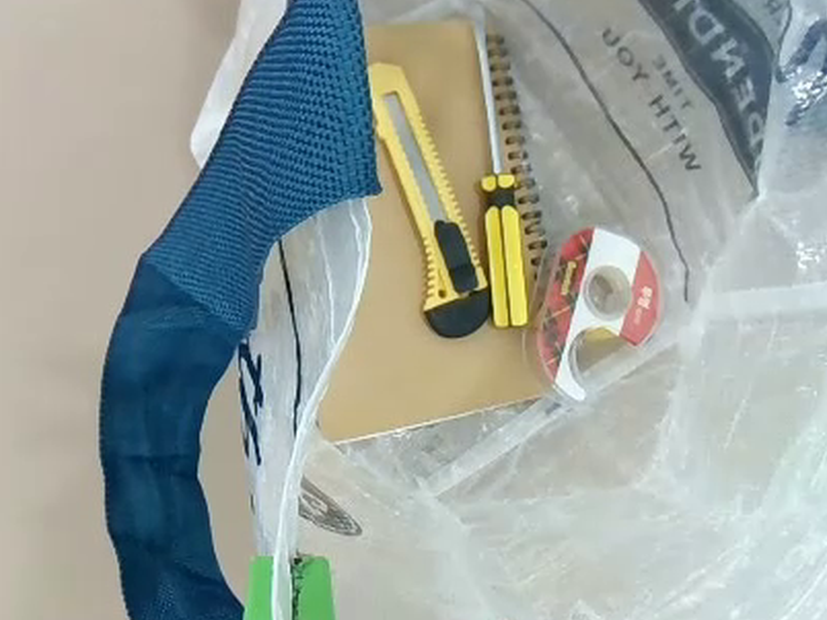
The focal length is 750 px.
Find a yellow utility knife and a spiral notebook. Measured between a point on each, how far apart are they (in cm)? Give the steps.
Yellow utility knife: at (455, 305), depth: about 35.1 cm
Spiral notebook: at (400, 377), depth: about 35.7 cm
Offset in the image plane: about 4.3 cm
Depth offset = 35.7 - 35.1 = 0.6 cm
Straight-line distance = sqrt(offset in the image plane^2 + depth offset^2) = sqrt(4.3^2 + 0.6^2) = 4.3 cm
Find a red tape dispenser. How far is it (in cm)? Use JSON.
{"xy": [601, 289], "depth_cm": 35.4}
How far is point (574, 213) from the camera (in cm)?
39.1
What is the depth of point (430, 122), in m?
0.35
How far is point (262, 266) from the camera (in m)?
0.13
